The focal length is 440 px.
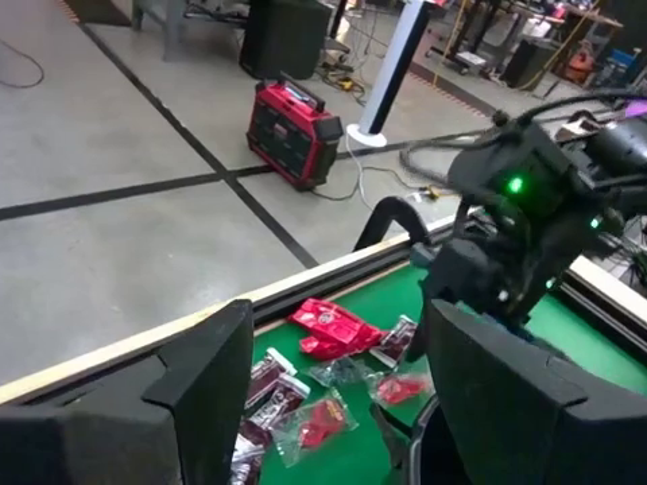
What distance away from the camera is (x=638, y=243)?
2.598 m

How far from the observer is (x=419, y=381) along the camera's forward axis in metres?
0.432

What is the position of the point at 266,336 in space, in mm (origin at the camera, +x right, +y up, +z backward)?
(-55, -90, -416)

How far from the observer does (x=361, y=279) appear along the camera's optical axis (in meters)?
0.524

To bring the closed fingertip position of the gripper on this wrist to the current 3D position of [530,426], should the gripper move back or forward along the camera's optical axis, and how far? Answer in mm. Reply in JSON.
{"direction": "back", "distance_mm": 45}

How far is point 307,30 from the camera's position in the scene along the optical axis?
330.9cm

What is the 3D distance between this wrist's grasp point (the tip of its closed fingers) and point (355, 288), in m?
0.404

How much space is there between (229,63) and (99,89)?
119.3 centimetres

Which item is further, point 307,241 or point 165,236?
point 307,241

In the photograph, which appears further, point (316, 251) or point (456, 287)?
point (316, 251)

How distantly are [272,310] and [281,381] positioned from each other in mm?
78

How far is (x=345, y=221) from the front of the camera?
2.221 m

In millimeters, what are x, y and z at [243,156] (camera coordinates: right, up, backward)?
(-448, 476, -2418)

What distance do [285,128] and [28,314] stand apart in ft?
4.607

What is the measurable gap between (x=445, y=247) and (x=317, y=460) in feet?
0.641

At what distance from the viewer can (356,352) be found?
0.423 metres

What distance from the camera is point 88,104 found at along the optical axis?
92.93 inches

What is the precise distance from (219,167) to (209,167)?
0.165 ft

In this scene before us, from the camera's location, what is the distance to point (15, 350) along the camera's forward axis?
3.938ft

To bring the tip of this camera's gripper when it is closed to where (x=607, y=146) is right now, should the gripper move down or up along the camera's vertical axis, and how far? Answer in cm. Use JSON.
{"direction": "up", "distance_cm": 9.3}

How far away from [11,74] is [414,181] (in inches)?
95.80

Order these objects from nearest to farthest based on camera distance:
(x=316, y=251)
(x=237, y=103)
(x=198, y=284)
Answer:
(x=198, y=284) < (x=316, y=251) < (x=237, y=103)

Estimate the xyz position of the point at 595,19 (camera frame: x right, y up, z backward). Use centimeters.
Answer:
(281.0, 231.3, -463.4)

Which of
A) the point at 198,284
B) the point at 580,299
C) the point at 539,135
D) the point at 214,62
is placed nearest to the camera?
the point at 539,135

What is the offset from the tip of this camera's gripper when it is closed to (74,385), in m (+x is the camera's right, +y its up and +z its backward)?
(-0.190, -0.087, -0.204)

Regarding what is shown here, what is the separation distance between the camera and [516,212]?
32.6 centimetres

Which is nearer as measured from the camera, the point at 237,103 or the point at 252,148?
the point at 252,148
